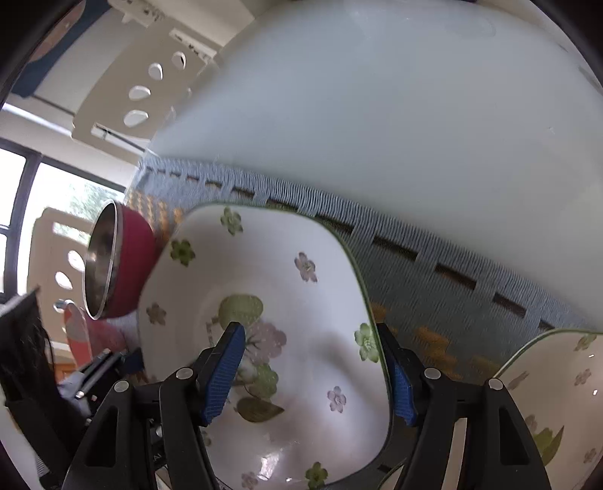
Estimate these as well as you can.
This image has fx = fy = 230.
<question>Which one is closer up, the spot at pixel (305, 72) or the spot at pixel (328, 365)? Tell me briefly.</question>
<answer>Should be the spot at pixel (328, 365).</answer>
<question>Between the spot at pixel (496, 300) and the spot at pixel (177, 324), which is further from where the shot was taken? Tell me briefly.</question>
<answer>Farther: the spot at pixel (177, 324)</answer>
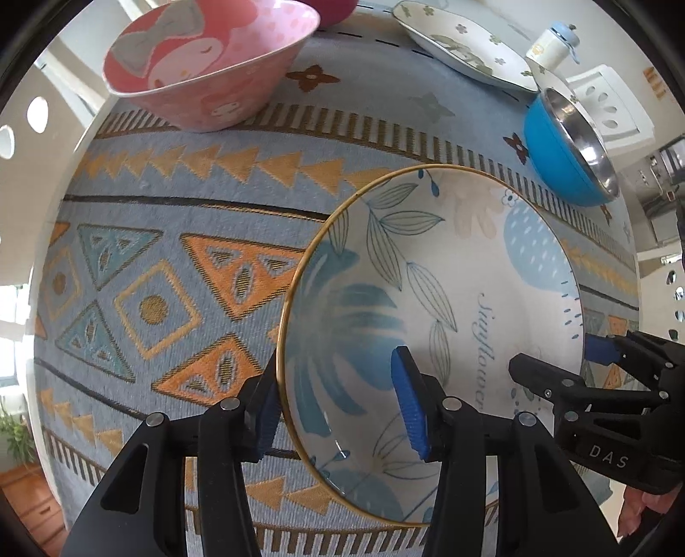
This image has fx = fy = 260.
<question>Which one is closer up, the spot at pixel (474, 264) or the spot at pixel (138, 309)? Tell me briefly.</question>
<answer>Should be the spot at pixel (138, 309).</answer>
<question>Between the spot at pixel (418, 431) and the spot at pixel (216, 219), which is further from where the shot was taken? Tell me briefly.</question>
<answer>Farther: the spot at pixel (216, 219)</answer>
